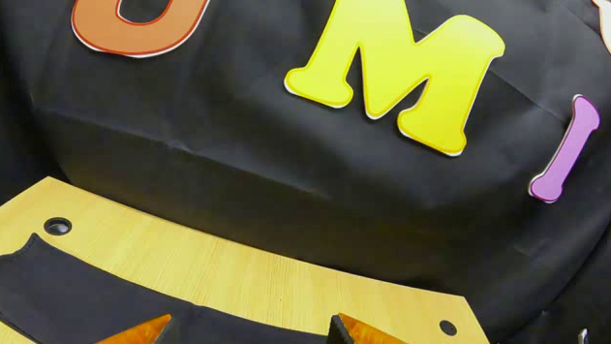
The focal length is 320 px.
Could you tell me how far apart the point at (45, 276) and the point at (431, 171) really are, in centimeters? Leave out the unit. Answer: 68.5
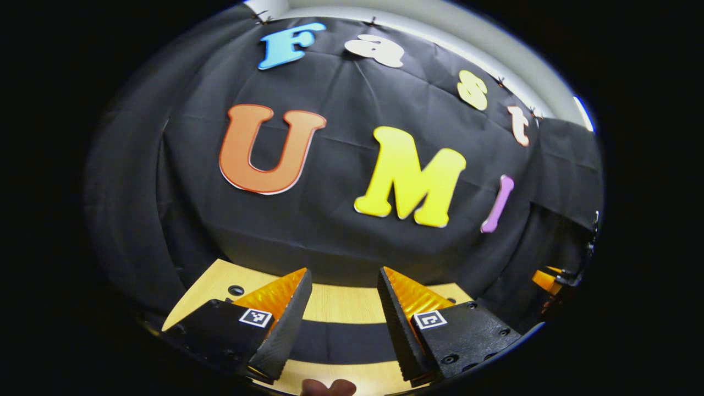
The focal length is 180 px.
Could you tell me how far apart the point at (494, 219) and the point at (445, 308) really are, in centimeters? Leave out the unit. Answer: 86.1
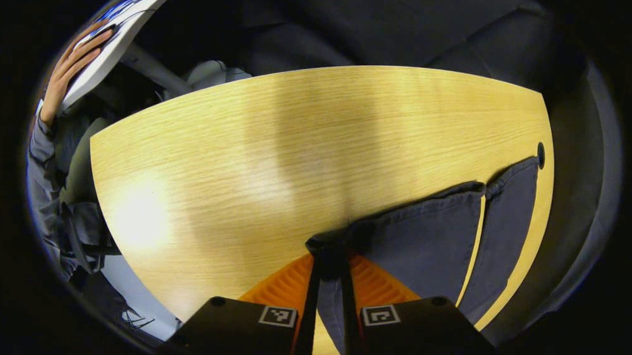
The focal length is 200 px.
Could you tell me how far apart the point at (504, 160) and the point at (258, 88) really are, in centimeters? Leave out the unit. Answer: 29.1
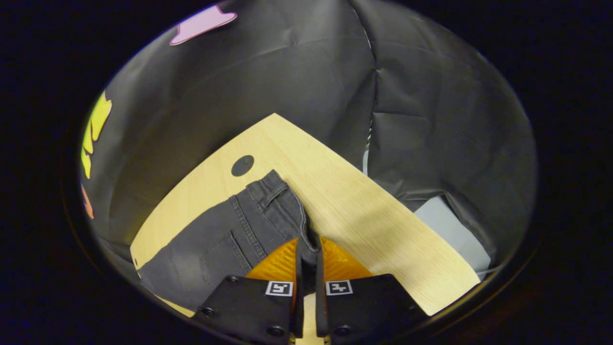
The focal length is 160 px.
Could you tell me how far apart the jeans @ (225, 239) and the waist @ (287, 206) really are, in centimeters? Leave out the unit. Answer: 10.4
